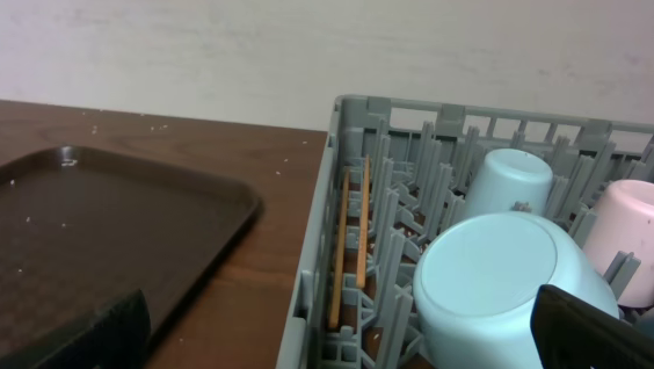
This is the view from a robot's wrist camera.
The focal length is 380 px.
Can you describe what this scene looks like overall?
A grey plastic dish rack stands on a brown wooden surface, holding upside-down light blue and pink dishware and two thin wooden sticks. A dark brown tray lies to the left of it. Behind everything is a plain pale wall, and dark gripper fingers show at the bottom corners.

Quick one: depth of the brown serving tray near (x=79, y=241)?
Roughly 358 millimetres.

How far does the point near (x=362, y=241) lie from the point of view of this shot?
It's roughly 354 millimetres from the lens.

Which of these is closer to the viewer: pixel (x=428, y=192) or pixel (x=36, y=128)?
I'd say pixel (x=428, y=192).

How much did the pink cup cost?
The photo can't show its price.

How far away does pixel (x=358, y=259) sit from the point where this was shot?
It's about 333 millimetres away.

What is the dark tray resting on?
A brown wooden surface.

